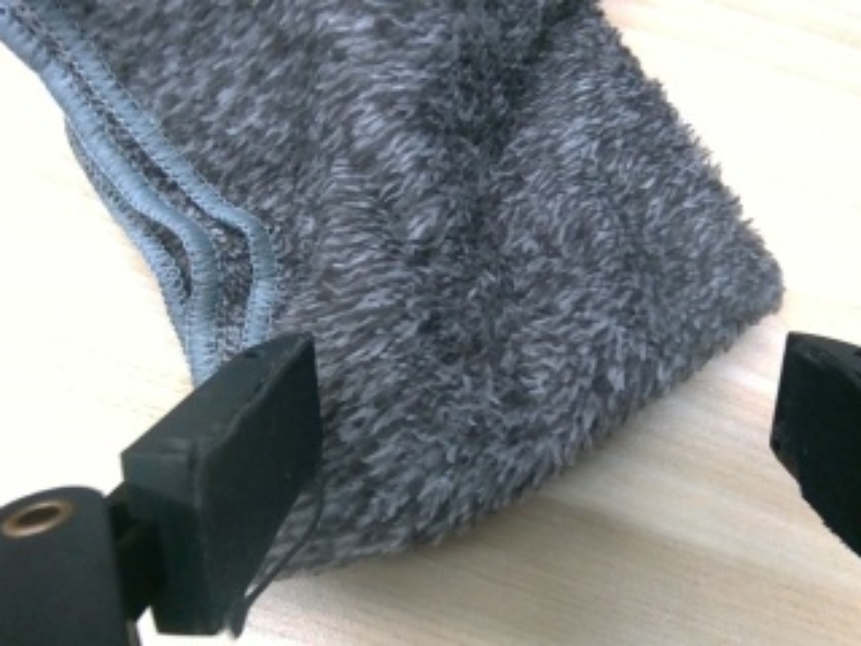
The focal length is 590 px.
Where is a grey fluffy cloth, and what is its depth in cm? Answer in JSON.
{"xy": [407, 178], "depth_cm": 12.6}
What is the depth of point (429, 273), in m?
0.123
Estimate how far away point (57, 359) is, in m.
0.131
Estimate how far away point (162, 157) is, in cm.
12.6
